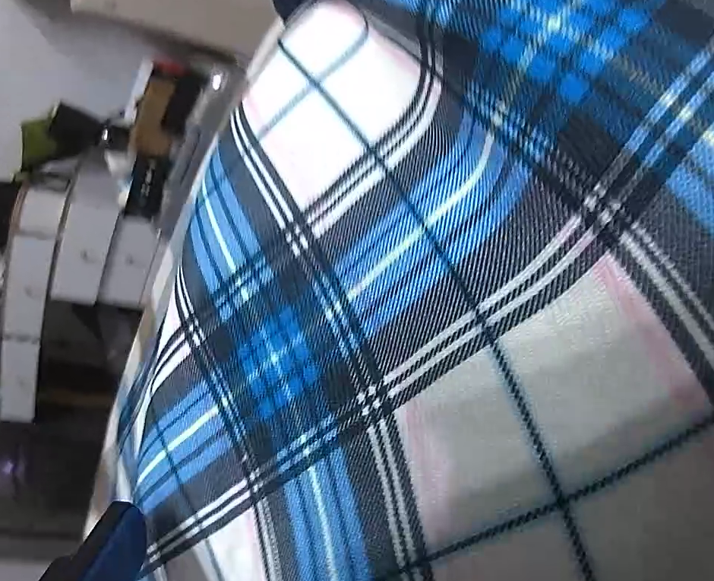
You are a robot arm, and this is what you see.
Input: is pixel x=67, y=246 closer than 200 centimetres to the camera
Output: Yes
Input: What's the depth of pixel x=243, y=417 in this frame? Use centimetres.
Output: That's 9.6 centimetres.
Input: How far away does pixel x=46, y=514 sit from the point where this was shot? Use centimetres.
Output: Approximately 161.7 centimetres.
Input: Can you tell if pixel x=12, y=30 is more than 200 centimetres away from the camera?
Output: No
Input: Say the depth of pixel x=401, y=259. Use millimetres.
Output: The depth is 81 millimetres.
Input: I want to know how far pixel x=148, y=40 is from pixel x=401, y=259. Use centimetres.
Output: Looks like 167.0 centimetres.
